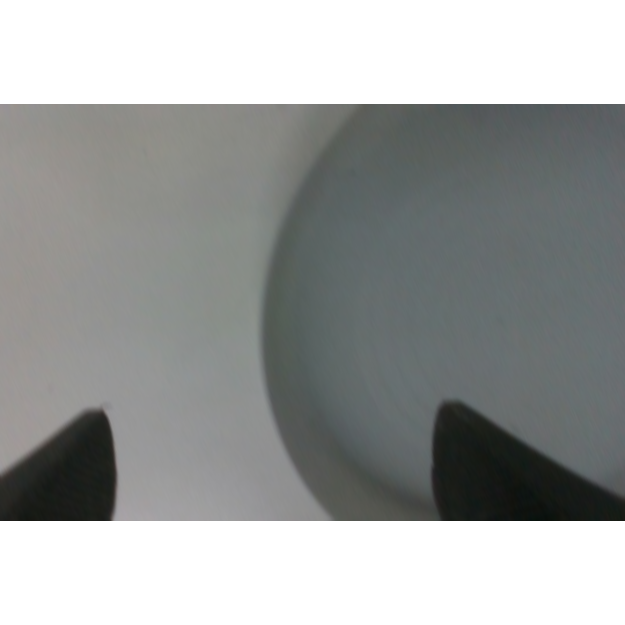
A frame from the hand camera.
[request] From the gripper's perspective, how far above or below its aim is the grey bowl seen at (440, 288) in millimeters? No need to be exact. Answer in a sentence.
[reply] The grey bowl seen at (440, 288) is 13 millimeters up.
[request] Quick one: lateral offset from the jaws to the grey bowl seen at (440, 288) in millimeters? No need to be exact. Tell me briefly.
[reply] 58 millimeters to the right or so.
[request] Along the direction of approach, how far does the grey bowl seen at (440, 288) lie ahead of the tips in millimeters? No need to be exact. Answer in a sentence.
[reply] I'd say 66 millimeters.
